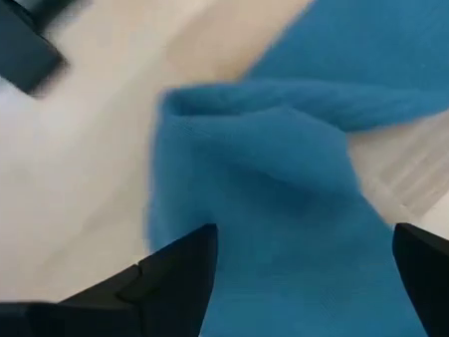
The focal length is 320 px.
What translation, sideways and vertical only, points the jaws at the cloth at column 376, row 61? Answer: right by 38 mm, up by 56 mm
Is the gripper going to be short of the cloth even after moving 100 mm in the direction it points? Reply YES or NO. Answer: NO
